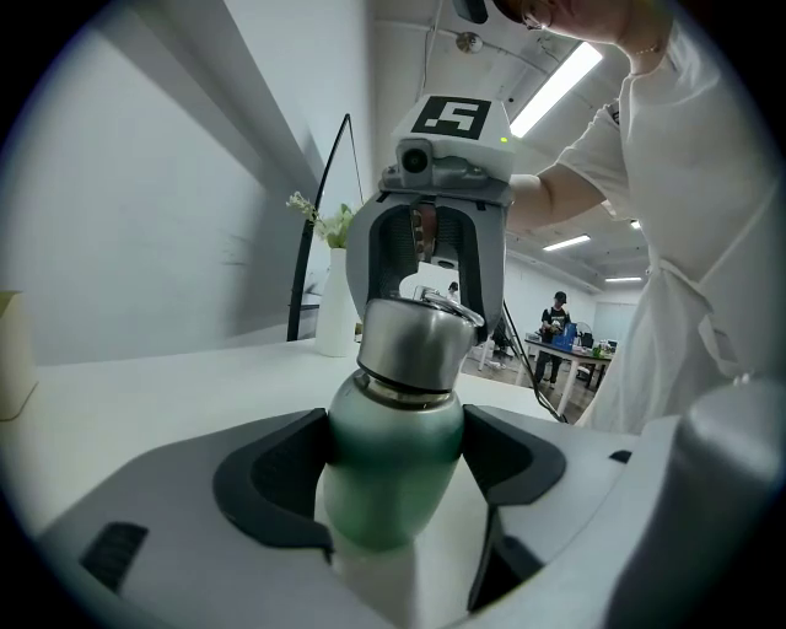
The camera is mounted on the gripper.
Does the silver lid have a width larger than 10 centimetres? True or false? false
What's the distance from my viewpoint to the green bottle? 7.5 centimetres
